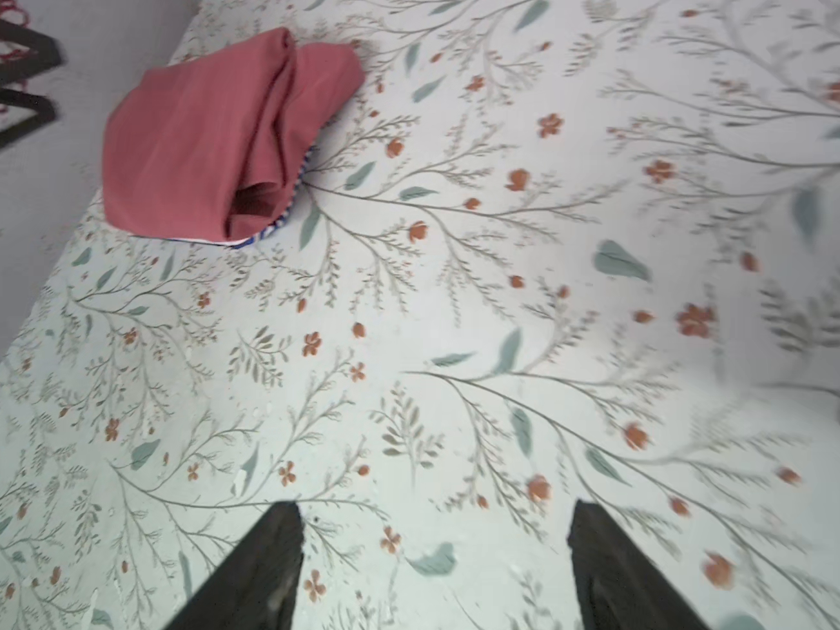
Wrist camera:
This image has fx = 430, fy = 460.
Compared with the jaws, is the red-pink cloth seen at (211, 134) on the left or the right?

left

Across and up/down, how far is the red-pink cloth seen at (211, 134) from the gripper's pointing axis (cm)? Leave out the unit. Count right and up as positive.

(-16.9, 3.3)

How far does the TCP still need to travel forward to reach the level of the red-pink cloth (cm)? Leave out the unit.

28.2

